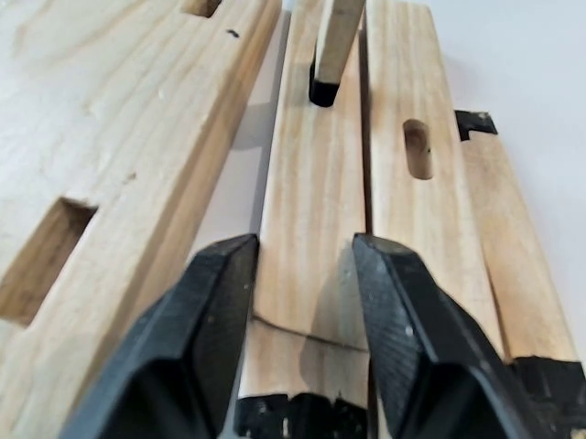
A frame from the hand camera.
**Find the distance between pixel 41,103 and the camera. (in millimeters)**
99

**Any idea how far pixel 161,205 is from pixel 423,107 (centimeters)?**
11.8

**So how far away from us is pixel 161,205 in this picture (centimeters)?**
8.6

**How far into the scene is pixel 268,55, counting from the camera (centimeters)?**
16.5

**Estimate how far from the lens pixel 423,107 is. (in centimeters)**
12.7

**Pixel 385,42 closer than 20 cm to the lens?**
yes

